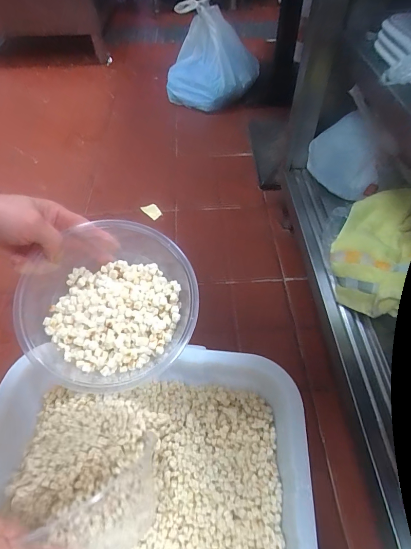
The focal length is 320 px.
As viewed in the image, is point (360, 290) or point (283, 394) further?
point (360, 290)

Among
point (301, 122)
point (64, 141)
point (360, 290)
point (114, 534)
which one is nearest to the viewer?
point (114, 534)

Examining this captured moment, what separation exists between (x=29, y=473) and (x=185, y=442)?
7.68 inches

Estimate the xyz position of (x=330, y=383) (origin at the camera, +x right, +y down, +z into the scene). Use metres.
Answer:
(0.275, 0.239, 0.706)

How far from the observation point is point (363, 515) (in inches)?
22.70

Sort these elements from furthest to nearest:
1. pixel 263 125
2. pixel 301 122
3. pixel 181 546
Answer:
pixel 263 125 → pixel 301 122 → pixel 181 546

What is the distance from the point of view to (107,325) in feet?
1.042

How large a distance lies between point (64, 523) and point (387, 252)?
0.585 m

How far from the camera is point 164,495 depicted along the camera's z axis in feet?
1.364

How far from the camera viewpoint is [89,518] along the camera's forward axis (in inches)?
14.00

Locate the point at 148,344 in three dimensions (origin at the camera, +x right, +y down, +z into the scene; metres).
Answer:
(-0.056, 0.070, 0.317)

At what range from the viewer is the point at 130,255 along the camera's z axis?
0.372 m

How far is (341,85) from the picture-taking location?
0.726 metres

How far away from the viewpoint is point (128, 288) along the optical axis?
0.349m

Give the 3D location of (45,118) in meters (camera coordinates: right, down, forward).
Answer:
(-0.747, -0.731, 1.498)

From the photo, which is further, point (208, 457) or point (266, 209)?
point (266, 209)

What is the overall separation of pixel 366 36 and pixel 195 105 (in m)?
0.906

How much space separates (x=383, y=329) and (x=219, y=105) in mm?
1145

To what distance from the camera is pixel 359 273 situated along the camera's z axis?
54.0 cm

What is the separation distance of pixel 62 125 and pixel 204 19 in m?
0.746

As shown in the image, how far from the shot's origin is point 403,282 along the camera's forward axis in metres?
0.493

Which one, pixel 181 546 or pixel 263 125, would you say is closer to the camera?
pixel 181 546

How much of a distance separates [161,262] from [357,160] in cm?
57.1
